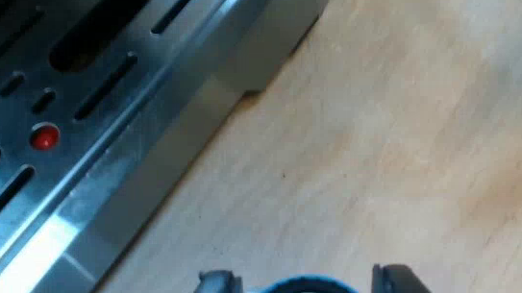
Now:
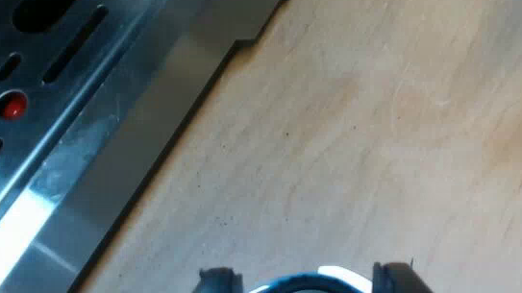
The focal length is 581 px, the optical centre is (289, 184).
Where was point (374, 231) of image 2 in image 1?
[355, 273]
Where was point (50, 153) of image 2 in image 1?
[77, 184]
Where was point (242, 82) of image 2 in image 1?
[247, 124]
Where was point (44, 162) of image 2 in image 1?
[71, 192]
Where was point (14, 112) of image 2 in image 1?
[46, 144]
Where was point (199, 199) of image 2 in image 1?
[199, 229]
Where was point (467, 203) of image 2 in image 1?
[439, 254]
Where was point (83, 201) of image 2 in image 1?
[99, 226]
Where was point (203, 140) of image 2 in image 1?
[207, 175]
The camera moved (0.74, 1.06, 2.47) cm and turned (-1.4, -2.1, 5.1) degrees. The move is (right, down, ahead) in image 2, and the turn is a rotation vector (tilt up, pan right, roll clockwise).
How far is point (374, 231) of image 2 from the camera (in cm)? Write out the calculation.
Match in image 1: (355, 273)
Lens distortion: small
With the camera's turn undone = (355, 273) rotated by (1.4, 2.1, -5.1) degrees = (383, 252)
Shift in y = 252 - 231 = 21 px
Pixels from centre = 252 - 184 = 68 px
Depth = (focal length * move down - pixels from centre * move ahead) / shift = (581 * 1.06 - 68 * 2.47) / 21 = (615.86 - 167.96) / 21 = 447.9 / 21 = 21.3 cm
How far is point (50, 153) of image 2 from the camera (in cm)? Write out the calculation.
Match in image 1: (77, 184)
Lens distortion: small
With the camera's turn undone = (77, 184) rotated by (1.4, 2.1, -5.1) degrees = (101, 188)
Shift in x = 101 - 50 = 51 px
Pixels from centre = 101 - 289 = -188 px
Depth = (focal length * move right - pixels from centre * move ahead) / shift = (581 * 0.74 - (-188) * 2.47) / 51 = (429.94 - (-464.36)) / 51 = 894.3 / 51 = 17.5 cm
